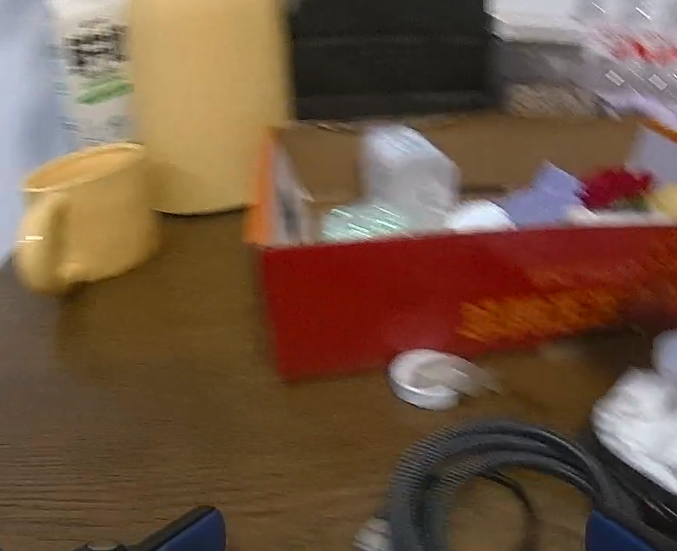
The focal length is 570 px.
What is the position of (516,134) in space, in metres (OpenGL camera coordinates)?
(0.142, 0.119, -0.441)

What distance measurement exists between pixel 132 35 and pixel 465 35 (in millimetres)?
320

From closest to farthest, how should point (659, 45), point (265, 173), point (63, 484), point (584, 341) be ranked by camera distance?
point (63, 484) < point (584, 341) < point (265, 173) < point (659, 45)

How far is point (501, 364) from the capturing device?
0.26m

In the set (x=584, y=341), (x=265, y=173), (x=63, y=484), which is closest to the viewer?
(x=63, y=484)

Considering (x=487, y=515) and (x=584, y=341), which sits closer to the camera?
(x=487, y=515)

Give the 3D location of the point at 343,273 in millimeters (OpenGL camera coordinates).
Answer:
(2, 1, -234)

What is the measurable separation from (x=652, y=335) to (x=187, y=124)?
1.197 feet

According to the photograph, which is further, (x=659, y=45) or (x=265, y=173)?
(x=659, y=45)

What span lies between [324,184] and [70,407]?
0.26m

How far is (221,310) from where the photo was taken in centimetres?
32.9

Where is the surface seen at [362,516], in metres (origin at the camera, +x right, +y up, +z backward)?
(0.007, -0.086, -0.191)

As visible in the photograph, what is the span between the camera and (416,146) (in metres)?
0.36

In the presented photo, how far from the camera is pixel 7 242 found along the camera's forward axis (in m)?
0.76

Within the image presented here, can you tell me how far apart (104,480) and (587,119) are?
0.44m

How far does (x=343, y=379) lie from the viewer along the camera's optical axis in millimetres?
261

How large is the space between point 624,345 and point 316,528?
0.601 ft

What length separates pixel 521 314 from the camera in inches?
9.96

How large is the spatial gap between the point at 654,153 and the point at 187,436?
16.75 inches

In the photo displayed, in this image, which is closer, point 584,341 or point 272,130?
point 584,341

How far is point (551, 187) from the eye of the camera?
1.448 feet

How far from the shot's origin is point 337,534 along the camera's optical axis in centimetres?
18.5

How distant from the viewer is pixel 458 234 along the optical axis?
0.23 metres
